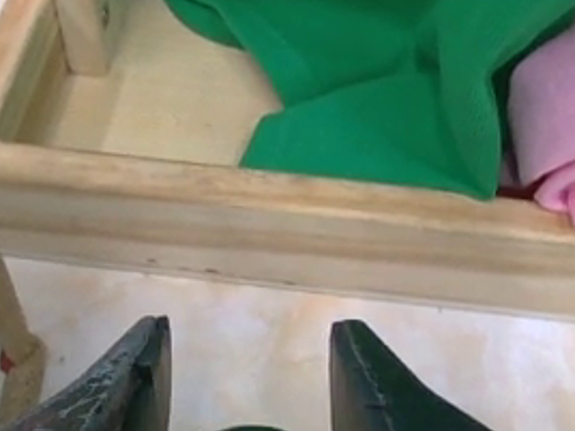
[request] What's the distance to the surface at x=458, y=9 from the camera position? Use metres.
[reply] around 0.263 m
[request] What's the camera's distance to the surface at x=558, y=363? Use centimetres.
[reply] around 31.0 cm
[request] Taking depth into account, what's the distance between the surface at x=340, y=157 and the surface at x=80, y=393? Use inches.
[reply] around 8.4 in
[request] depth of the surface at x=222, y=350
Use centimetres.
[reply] around 30.5 cm
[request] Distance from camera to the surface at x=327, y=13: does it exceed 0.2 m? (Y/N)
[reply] Y
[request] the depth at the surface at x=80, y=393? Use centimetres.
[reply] around 10.8 cm
